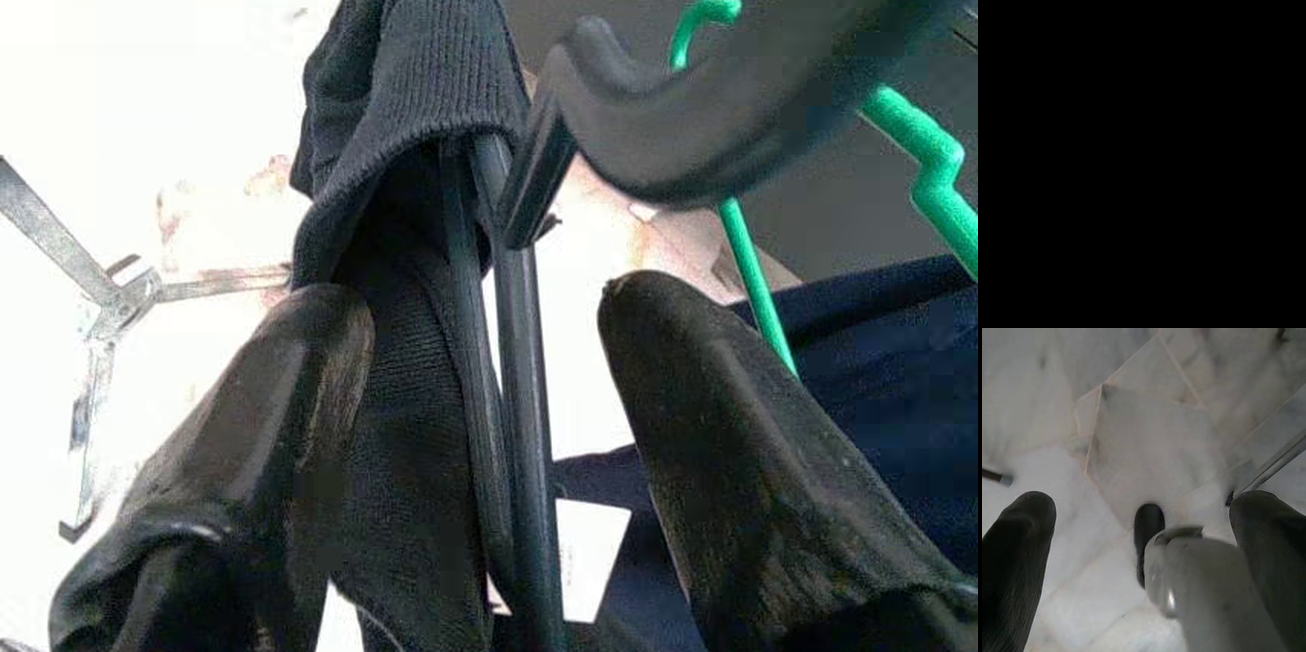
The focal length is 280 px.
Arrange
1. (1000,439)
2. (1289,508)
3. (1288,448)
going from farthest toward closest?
(1000,439) > (1288,448) > (1289,508)

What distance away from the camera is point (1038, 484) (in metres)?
0.61

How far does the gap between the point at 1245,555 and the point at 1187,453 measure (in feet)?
1.79

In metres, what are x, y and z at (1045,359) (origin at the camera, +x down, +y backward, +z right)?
(-0.291, -0.598, -0.218)

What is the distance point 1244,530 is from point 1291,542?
0.02 m

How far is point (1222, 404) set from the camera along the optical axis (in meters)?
0.63

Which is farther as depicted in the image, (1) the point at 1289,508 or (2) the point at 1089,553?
(2) the point at 1089,553

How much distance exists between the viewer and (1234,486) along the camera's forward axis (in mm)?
637

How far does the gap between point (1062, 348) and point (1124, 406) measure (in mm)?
189

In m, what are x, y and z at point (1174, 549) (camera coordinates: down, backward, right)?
(0.058, -0.276, 0.030)

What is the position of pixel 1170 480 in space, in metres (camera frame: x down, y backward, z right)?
(-0.021, -0.628, 0.059)

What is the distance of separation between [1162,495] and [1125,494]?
8.4 centimetres

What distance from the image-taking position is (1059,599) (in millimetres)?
623

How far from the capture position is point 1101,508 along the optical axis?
621 mm

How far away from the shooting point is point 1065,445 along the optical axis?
0.61 m

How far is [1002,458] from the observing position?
602mm

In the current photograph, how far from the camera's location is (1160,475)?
626mm

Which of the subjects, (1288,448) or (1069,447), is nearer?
(1288,448)

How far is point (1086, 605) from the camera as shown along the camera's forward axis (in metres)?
0.63

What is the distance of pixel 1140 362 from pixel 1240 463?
1.038ft

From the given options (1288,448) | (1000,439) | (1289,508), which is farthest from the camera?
(1000,439)

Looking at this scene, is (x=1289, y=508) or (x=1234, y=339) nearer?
(x=1289, y=508)

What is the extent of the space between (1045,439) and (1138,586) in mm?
396
